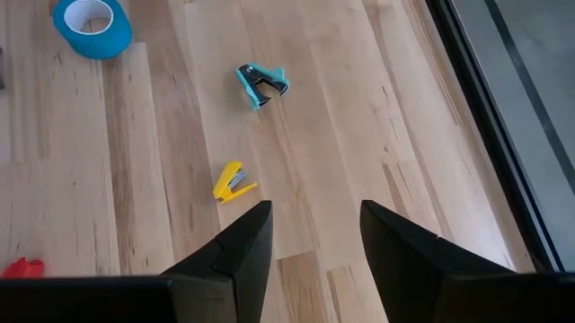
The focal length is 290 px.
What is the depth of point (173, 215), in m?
0.27
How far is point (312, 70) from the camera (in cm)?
33.6
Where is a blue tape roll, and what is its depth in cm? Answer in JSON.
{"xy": [101, 45], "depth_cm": 28.1}
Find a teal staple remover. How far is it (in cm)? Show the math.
Location: (254, 75)
Edges: (245, 89), (284, 72)
Apparent span = sqrt((284 - 245)^2 + (89 - 72)^2) = 43 px
Real span: about 4.5 cm
Depth = focal length * real span / apparent span = 290 * 4.5 / 43 = 30.3 cm
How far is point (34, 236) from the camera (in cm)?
24.3
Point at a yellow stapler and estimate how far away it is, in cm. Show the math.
Location: (232, 175)
Edges: (213, 191), (245, 173)
Apparent span = sqrt((245 - 213)^2 + (191 - 173)^2) = 37 px
Real span: about 3.4 cm
Depth = focal length * real span / apparent span = 290 * 3.4 / 37 = 26.6 cm
